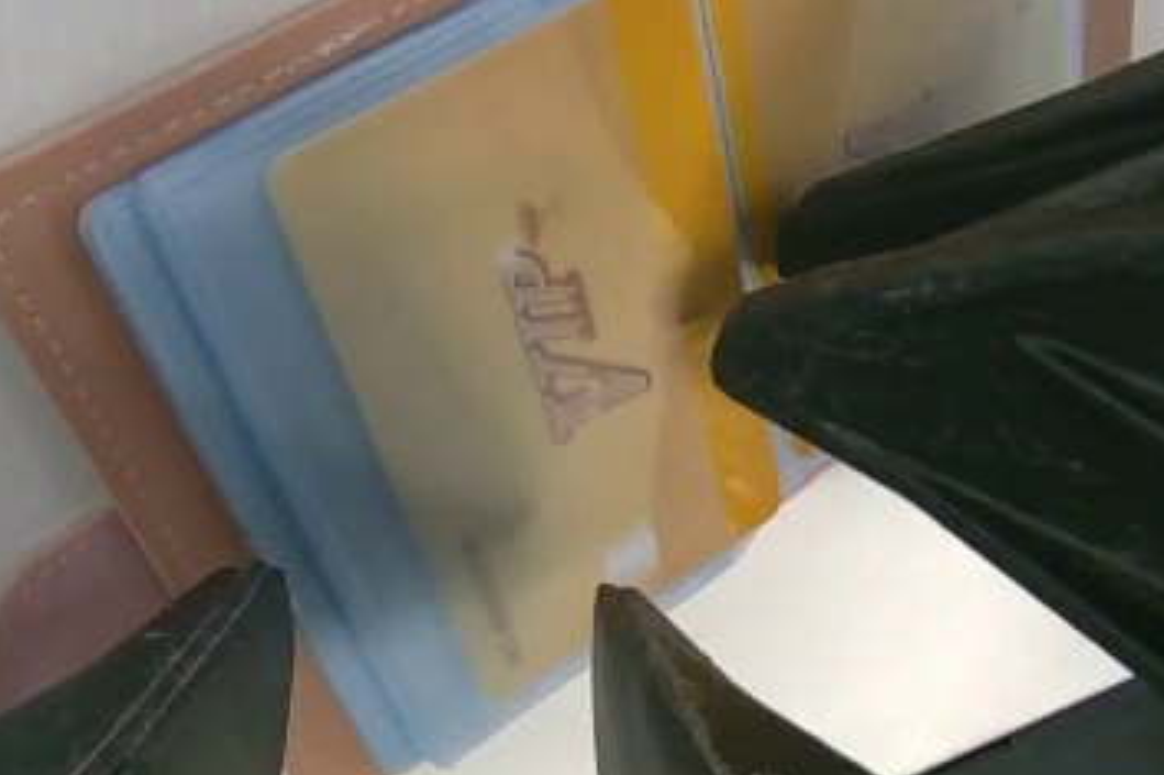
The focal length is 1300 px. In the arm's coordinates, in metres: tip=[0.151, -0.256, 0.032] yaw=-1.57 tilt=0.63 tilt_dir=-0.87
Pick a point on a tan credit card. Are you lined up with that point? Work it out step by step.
Tan credit card: at (516, 239)
Going straight down, the gripper lands at: (366, 520)
Gap right in the picture ≈ 0.021 m
Gap up in the picture ≈ 0.035 m
Picture right, in the arm's axes = (cos(yaw), sin(yaw)) = (cos(-1.57), sin(-1.57)) = (0.001, -1.000)
Picture up, in the arm's axes = (-sin(yaw), cos(yaw)) = (1.000, 0.001)
Move = gap right × picture right + gap up × picture up = 0.021 × (0.001, -1.000) + 0.035 × (1.000, 0.001) = (0.035, -0.021) m
Goal = tip + move = (0.151, -0.256) + (0.035, -0.021) = (0.186, -0.277) m
Distance to move = √(0.035² + (-0.021)²) = 0.041 m
Lined up (within 0.02 m)? 0.041 ≥ 0.02, so no
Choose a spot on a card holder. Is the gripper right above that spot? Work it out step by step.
Card holder: at (258, 216)
Going straight down, the gripper lands at: (366, 520)
Gap right in the picture ≈ -0.012 m
Gap up in the picture ≈ 0.043 m
Picture right, in the arm's axes = (cos(yaw), sin(yaw)) = (cos(-1.57), sin(-1.57)) = (0.001, -1.000)
Picture up, in the arm's axes = (-sin(yaw), cos(yaw)) = (1.000, 0.001)
Move = gap right × picture right + gap up × picture up = -0.012 × (0.001, -1.000) + 0.043 × (1.000, 0.001) = (0.043, 0.012) m
Goal = tip + move = (0.151, -0.256) + (0.043, 0.012) = (0.194, -0.244) m
Distance to move = √(0.043² + 0.012²) = 0.045 m
Lined up (within 0.02 m)? 0.045 ≥ 0.02, so no
